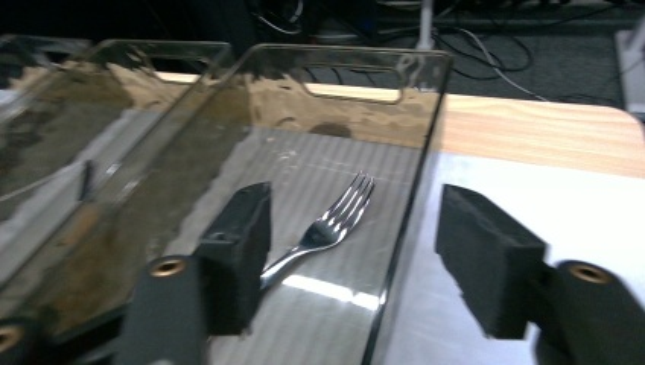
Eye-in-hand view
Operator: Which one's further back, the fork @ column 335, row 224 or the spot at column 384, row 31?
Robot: the spot at column 384, row 31
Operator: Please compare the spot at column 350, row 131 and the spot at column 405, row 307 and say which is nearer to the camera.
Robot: the spot at column 405, row 307
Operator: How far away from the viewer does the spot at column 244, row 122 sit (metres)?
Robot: roughly 0.280 metres
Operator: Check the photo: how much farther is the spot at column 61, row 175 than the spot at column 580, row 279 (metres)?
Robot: roughly 0.250 metres
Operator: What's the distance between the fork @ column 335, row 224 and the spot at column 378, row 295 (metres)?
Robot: roughly 0.057 metres
